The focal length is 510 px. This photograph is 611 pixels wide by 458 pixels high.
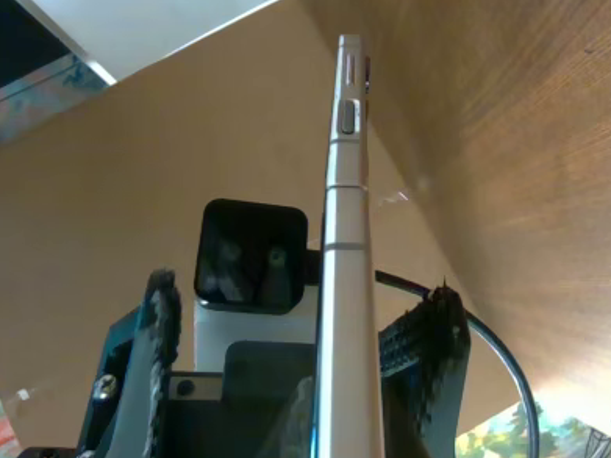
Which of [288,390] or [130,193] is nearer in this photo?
[288,390]

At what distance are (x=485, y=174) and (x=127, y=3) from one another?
22.73 inches

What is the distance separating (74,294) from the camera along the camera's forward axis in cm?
90.4

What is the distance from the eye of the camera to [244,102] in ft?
2.991

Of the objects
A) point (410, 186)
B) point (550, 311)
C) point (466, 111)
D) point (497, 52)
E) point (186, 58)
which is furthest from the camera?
point (186, 58)

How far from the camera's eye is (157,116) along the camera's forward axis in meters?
0.916

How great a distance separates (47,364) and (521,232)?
792mm

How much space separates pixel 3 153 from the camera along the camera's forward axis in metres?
0.928

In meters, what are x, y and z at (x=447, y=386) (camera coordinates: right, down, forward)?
(0.034, 0.037, 0.119)

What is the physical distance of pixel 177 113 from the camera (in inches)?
36.01

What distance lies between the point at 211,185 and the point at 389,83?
36.9 cm

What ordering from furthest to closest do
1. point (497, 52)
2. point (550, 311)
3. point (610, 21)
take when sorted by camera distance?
point (550, 311) > point (497, 52) > point (610, 21)

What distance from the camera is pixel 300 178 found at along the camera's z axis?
0.891 meters

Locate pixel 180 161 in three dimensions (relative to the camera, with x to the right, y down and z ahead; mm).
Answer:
(-214, -118, 906)

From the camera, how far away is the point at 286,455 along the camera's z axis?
6.6 cm

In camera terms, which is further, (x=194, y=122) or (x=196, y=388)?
(x=194, y=122)

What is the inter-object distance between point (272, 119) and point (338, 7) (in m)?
0.238

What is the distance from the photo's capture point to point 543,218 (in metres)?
0.458

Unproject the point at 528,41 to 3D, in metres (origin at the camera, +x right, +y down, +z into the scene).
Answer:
(0.161, -0.135, 0.347)

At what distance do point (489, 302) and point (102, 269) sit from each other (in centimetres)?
64.3

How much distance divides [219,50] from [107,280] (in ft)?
1.470

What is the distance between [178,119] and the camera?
91.3 cm

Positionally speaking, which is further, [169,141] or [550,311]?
[169,141]
